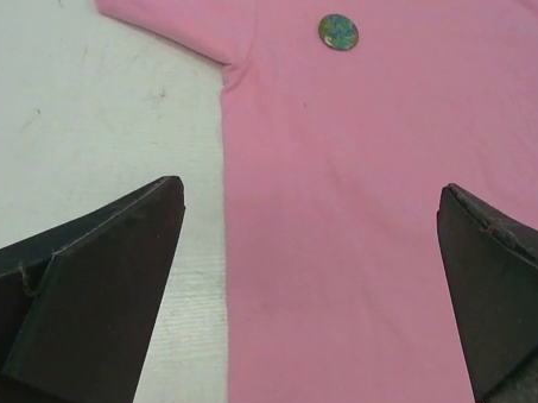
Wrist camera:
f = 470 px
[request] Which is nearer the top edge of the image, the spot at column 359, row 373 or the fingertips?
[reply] The fingertips.
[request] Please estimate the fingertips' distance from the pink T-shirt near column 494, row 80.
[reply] ~41.9 centimetres.
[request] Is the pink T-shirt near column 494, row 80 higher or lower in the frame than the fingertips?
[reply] Higher.
